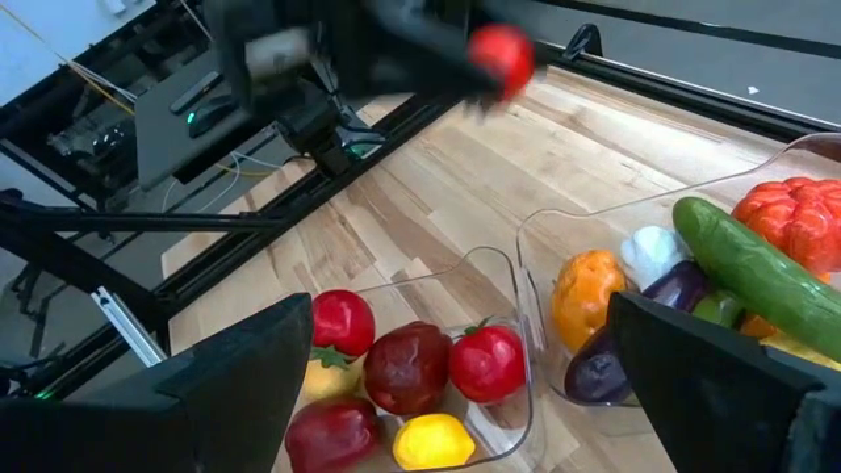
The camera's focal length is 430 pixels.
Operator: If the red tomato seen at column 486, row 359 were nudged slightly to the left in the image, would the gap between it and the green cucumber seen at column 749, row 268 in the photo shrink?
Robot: No
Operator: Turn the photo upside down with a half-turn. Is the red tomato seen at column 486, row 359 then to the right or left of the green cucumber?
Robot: Right
